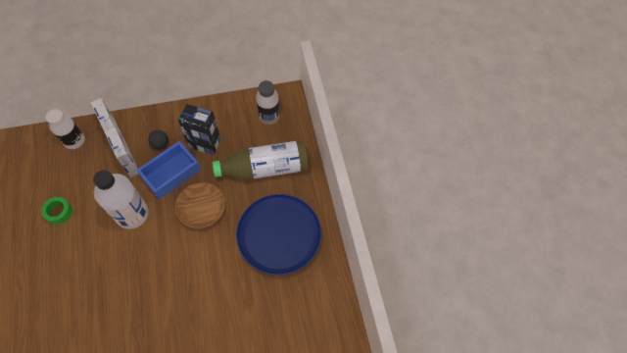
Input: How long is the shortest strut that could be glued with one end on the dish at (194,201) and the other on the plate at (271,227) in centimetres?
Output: 3.4 centimeters
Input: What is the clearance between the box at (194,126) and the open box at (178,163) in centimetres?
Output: 1.1 centimeters
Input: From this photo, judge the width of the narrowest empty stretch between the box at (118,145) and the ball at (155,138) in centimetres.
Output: 4.0 centimeters
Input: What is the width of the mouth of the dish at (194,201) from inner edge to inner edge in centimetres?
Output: 9.0 centimeters
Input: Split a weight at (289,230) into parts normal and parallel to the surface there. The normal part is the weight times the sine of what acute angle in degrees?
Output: 90°
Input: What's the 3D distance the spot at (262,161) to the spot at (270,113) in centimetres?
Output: 11.8 centimeters
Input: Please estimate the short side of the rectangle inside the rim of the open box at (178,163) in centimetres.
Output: 5.1 centimeters
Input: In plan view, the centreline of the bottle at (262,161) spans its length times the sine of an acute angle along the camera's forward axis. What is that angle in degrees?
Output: 11°
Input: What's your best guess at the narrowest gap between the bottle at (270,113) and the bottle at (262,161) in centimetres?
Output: 6.9 centimeters
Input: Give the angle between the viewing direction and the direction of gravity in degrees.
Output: 26°
